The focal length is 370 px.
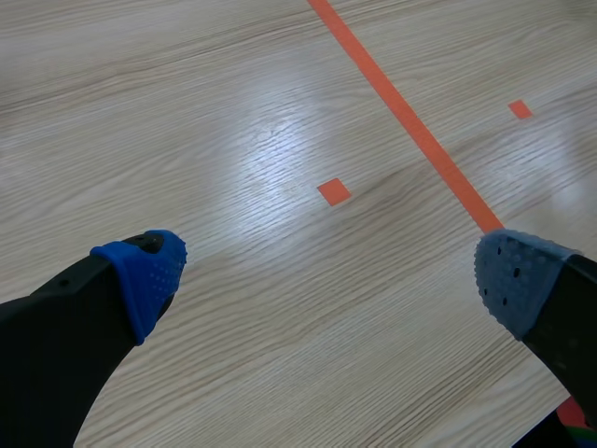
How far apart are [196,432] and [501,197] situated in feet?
0.95

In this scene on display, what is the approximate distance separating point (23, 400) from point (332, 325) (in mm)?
204

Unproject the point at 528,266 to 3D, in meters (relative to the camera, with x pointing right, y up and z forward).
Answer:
(0.053, -0.008, 0.085)

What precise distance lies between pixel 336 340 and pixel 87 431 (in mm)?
160

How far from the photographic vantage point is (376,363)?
246mm

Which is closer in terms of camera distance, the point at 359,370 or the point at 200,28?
the point at 359,370

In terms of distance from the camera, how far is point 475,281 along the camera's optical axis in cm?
27.6

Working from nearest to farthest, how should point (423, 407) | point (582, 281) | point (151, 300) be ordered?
point (582, 281) → point (151, 300) → point (423, 407)

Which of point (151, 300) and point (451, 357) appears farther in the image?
point (451, 357)

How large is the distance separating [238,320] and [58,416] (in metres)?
0.18

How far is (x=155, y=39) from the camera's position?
1.075 ft

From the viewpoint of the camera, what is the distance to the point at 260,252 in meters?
0.27

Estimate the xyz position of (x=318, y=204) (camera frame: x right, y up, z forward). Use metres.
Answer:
(0.013, 0.020, 0.285)

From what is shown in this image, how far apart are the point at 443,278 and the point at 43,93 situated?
34.9 cm

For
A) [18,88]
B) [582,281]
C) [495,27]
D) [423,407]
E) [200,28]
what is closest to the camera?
[582,281]

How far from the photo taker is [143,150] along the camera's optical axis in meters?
0.28

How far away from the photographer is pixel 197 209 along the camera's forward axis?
0.893 ft

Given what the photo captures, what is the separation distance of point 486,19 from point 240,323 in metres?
0.40

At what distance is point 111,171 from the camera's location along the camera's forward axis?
0.905 ft

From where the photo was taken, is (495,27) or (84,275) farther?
(495,27)

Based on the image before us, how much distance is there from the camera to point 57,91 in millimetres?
296

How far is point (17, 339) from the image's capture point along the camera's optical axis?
6.2cm

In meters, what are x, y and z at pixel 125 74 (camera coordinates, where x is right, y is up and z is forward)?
(-0.151, 0.134, 0.310)
